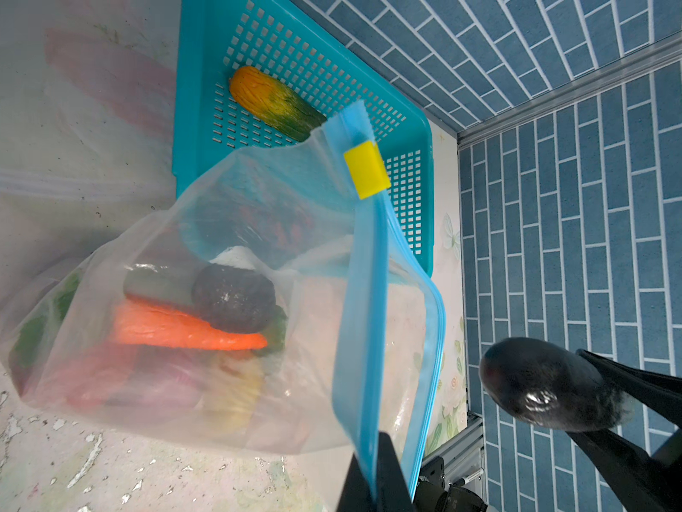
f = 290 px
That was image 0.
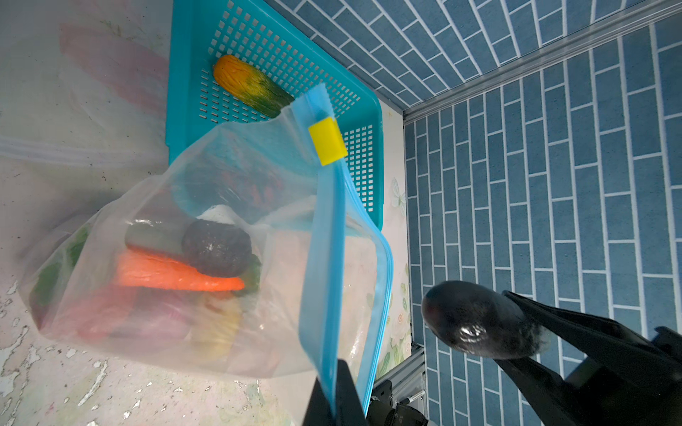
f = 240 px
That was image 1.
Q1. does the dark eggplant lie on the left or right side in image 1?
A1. Right.

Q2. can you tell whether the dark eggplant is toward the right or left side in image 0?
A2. Right.

